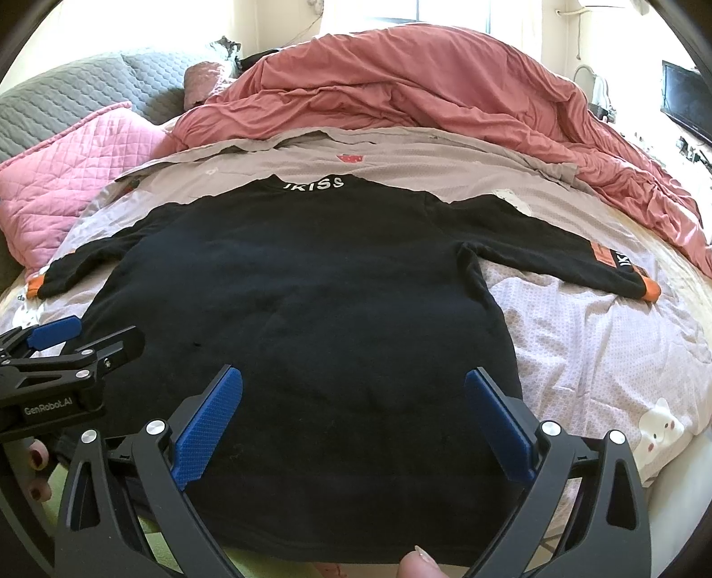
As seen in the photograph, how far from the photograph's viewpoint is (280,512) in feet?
0.365

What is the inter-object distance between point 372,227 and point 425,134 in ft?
1.369

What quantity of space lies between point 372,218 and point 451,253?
0.112 m

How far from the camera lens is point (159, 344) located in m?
0.182

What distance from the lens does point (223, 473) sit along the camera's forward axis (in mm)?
122

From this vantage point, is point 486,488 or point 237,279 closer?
point 486,488

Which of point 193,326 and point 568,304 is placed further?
point 568,304

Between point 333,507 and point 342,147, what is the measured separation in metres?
0.625

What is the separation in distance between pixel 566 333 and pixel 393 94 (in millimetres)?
688

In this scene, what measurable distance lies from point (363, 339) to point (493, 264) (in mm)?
165

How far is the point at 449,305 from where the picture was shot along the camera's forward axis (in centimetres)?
21.5

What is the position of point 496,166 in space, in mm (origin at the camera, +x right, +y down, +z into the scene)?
(312, -275, 514)

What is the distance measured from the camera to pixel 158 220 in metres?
0.341

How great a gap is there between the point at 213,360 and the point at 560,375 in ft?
0.856

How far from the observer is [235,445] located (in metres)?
0.135

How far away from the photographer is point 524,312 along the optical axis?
0.215 meters

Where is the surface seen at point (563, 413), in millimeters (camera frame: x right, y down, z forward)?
(153, 91, 144)

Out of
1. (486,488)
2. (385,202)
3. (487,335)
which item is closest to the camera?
(486,488)

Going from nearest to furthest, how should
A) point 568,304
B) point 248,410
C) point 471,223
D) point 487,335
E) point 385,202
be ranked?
1. point 248,410
2. point 487,335
3. point 568,304
4. point 471,223
5. point 385,202

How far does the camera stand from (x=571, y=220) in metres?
0.354

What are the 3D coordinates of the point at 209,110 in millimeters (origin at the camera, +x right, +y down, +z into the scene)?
(-432, -534, 609)

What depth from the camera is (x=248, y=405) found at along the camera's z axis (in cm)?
15.4

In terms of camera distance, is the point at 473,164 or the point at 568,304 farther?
the point at 473,164
